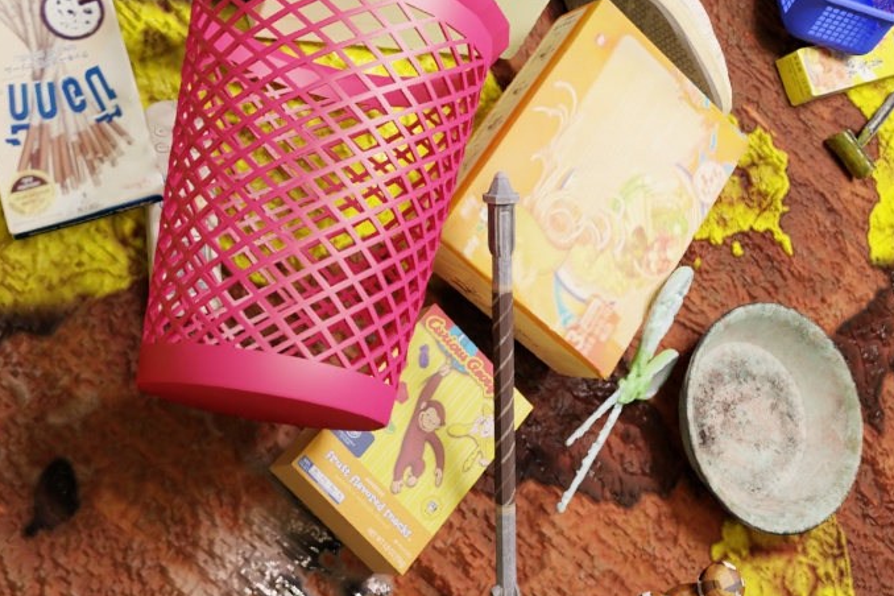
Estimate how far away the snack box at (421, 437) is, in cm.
70.9
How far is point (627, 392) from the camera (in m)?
0.745
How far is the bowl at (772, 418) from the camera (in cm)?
84.6
